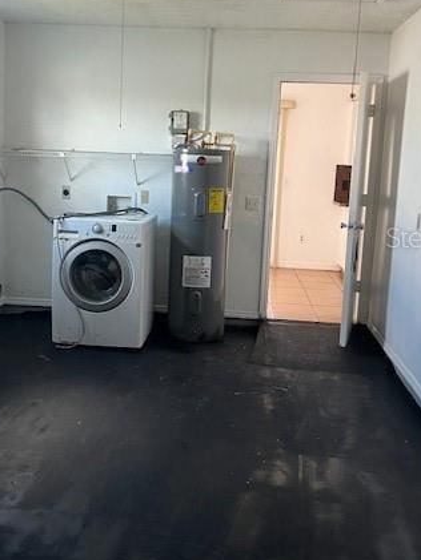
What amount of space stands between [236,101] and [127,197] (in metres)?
1.22

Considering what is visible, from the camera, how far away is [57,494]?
95.5 inches

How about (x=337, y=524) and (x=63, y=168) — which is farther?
(x=63, y=168)

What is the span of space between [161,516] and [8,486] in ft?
2.23

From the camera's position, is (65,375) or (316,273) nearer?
(65,375)

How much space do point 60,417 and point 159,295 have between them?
1.98m

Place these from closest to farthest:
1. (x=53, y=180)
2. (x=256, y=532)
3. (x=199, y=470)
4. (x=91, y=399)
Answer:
(x=256, y=532) < (x=199, y=470) < (x=91, y=399) < (x=53, y=180)

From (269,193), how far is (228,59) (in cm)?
116

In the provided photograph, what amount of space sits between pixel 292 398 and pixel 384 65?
281cm

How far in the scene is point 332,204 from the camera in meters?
7.16

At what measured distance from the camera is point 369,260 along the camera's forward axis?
189 inches

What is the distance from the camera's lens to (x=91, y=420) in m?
3.08

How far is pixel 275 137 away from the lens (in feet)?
15.3

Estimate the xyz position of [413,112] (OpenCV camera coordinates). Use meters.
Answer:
(1.36, -1.12, 3.79)

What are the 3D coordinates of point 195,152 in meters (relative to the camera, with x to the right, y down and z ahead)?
(-0.11, -0.94, 4.13)

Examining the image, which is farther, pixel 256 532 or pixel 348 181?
pixel 348 181

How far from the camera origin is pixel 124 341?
4.12m

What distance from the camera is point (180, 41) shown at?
180 inches

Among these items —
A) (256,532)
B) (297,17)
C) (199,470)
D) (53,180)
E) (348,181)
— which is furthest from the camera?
(348,181)

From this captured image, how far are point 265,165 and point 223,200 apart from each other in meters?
0.70

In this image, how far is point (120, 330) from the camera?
4095 millimetres

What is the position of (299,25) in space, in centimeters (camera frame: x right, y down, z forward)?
(69, -199, 435)

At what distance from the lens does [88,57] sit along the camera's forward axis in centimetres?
465
